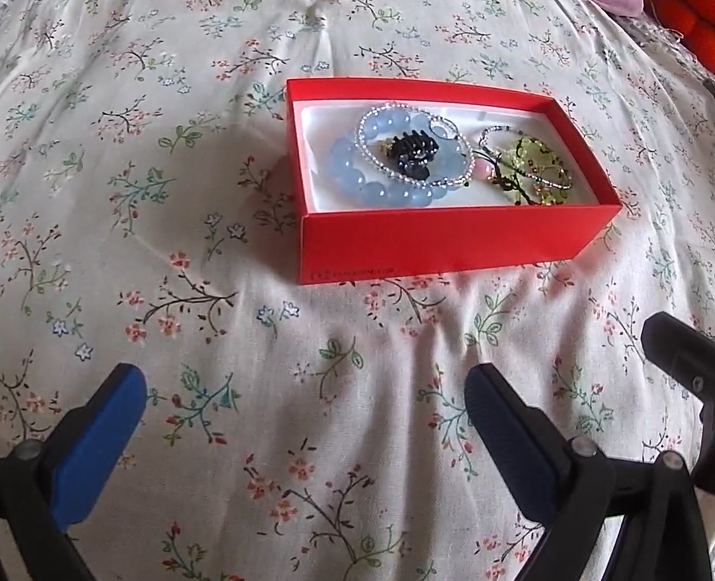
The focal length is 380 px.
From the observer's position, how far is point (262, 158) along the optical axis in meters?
0.209

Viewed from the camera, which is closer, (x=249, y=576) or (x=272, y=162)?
(x=249, y=576)

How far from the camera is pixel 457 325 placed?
0.628ft

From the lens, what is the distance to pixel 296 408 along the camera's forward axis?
0.162m

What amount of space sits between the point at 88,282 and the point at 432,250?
176 millimetres

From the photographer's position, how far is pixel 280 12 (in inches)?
11.09

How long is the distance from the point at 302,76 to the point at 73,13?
344mm

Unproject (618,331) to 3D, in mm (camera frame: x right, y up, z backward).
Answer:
(169, -29, -202)

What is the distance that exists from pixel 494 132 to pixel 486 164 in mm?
38

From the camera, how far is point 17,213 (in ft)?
0.574

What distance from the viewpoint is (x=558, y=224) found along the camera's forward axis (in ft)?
0.579

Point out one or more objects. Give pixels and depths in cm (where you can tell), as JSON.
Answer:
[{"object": "red box", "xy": [442, 238], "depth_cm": 16.9}, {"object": "pale blue bead bracelet", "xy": [369, 180]}]

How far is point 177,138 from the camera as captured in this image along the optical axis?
0.677 ft

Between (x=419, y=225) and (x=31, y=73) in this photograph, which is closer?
(x=419, y=225)

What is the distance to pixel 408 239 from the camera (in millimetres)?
165

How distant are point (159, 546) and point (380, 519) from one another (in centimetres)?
9.7

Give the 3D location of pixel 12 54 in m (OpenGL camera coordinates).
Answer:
(-0.435, 0.303, -0.261)

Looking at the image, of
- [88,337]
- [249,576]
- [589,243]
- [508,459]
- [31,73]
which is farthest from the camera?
[31,73]
